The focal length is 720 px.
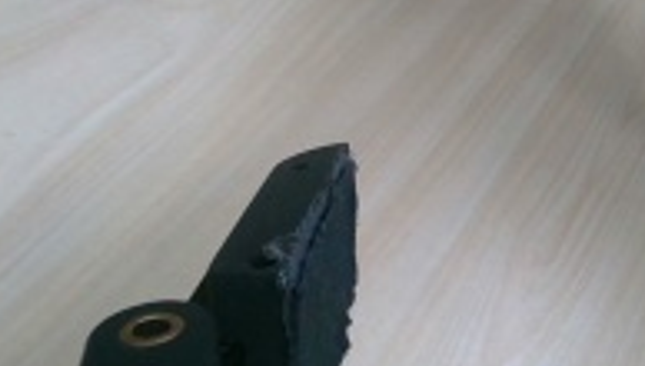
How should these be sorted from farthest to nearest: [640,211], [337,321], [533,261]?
[640,211], [533,261], [337,321]

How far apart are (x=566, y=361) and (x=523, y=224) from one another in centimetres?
5.7

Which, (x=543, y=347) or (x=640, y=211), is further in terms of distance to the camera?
(x=640, y=211)

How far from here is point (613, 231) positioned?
0.990 feet

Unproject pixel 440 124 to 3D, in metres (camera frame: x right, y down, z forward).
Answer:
(0.049, -0.024, 0.296)

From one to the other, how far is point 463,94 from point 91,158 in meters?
0.149

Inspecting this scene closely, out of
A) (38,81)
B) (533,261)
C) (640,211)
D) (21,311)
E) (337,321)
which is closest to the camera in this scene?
(337,321)

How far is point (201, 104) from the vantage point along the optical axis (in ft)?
0.871

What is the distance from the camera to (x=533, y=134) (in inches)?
12.22

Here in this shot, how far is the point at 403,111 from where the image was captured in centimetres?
29.3

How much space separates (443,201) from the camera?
11.07 inches

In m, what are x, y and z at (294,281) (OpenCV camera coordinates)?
(-0.002, 0.010, 0.074)

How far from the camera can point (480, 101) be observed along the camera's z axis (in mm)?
308

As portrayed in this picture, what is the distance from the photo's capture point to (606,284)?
0.289m

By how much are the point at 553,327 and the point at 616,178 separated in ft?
0.283

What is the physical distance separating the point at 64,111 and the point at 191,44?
1.99 inches

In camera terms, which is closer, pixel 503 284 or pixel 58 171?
pixel 58 171

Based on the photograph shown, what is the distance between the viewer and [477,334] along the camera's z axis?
0.261 metres

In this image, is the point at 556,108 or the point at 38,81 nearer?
the point at 38,81

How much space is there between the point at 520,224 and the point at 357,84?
0.087m

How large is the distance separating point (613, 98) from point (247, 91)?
181 millimetres

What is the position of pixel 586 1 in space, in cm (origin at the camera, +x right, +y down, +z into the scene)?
(14.0, -9.6, 36.2)

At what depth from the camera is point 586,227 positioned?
11.73 inches
